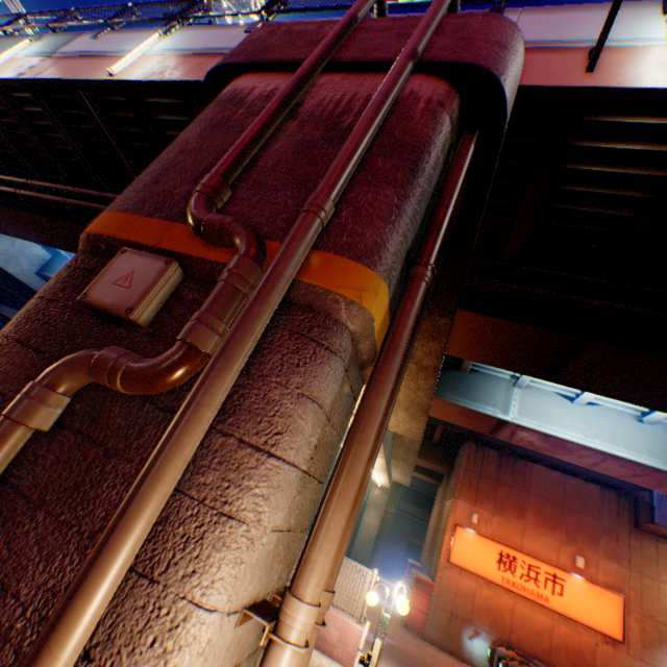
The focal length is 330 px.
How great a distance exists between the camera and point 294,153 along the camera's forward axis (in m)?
3.41

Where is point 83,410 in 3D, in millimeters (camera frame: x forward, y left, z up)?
(2330, 1744, -535)

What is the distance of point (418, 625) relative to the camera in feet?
47.7

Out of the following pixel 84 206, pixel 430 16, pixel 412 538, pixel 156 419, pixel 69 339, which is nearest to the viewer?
pixel 156 419

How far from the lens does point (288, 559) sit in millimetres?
2523

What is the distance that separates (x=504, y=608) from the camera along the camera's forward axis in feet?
46.8

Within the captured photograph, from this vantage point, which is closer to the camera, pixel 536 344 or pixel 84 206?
pixel 536 344

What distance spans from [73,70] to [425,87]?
9343 millimetres

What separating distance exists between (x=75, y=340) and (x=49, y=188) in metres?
13.2

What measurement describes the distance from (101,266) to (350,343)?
244 centimetres

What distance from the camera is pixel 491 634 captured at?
1392cm

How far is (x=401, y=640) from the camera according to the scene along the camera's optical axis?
494 inches

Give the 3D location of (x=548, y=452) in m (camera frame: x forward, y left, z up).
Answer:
(11.81, -7.62, -4.23)

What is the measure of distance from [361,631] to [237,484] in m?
9.54

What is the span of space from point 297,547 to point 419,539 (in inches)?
1619

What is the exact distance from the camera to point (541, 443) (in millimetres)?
11352

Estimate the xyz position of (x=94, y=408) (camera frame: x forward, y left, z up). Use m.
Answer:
(2.32, 1.67, -0.52)

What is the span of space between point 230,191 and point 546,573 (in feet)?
63.2

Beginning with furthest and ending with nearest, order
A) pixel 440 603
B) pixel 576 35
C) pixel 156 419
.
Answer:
pixel 440 603 → pixel 576 35 → pixel 156 419

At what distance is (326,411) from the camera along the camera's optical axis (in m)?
2.45

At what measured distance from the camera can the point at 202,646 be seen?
1670 mm
